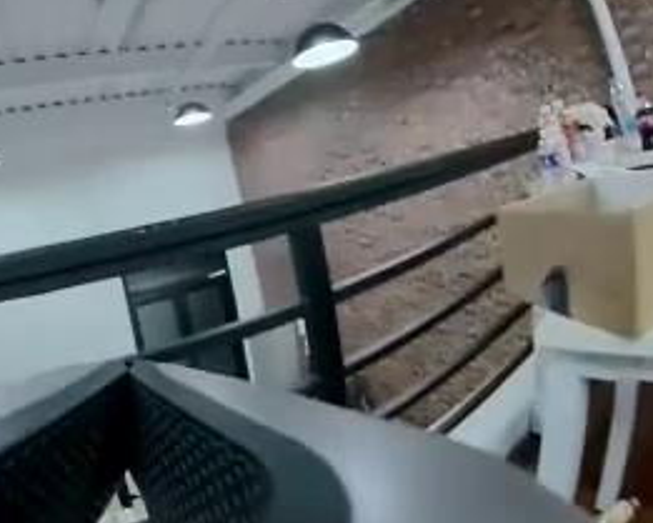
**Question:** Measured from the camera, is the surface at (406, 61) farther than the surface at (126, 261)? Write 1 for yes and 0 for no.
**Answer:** 1

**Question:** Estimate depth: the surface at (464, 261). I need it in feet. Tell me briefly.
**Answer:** Depth: 13.3 ft.

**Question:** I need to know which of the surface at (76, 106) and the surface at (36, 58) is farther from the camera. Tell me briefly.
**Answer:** The surface at (76, 106) is the farther one.

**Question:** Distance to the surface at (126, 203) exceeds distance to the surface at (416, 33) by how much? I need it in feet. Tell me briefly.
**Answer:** The surface at (126, 203) sits 5.6 ft further back.

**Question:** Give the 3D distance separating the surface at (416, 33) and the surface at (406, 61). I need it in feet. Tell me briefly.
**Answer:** approx 1.0 ft

